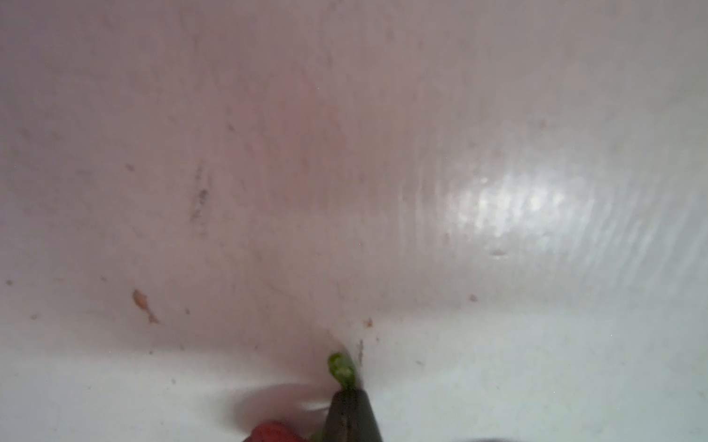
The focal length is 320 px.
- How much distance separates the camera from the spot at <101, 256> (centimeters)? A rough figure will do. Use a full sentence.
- Relative to the camera, the spot at <101, 256> sits at a depth of 7 centimeters.
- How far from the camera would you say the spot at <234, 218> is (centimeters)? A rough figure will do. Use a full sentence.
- The spot at <234, 218> appears at a camera distance of 6 centimeters.
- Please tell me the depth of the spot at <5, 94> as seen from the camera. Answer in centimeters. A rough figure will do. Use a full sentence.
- Measured from the camera, the spot at <5, 94> is 5 centimeters away.
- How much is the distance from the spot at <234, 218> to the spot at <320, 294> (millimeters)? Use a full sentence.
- From the spot at <234, 218> to the spot at <320, 294> it is 26 millimeters.
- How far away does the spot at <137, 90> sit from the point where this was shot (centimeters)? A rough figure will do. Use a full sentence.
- The camera is separated from the spot at <137, 90> by 5 centimeters.
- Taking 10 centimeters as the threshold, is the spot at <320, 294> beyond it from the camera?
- No.
